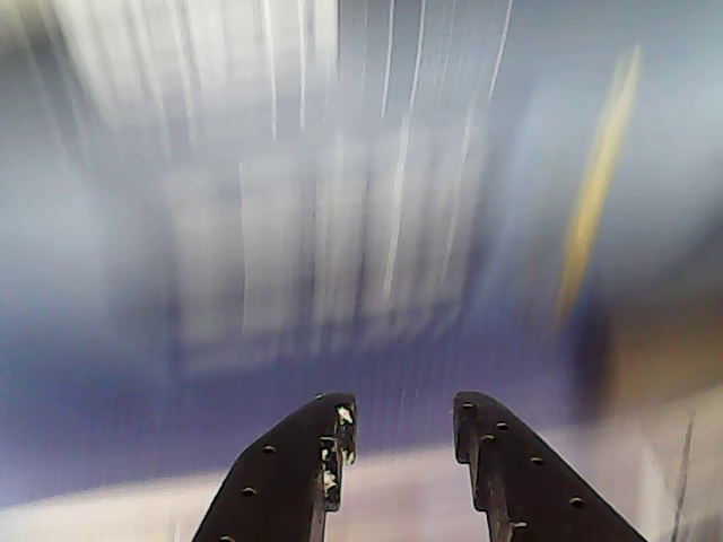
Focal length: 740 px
The range from the camera to the surface at (397,264) is 26.0 cm.
The range from the camera to the surface at (556,98) is 23.3 cm.
The range from the camera to the surface at (315,156) is 23.3 cm.
The range from the camera to the surface at (215,142) is 22.7 cm.
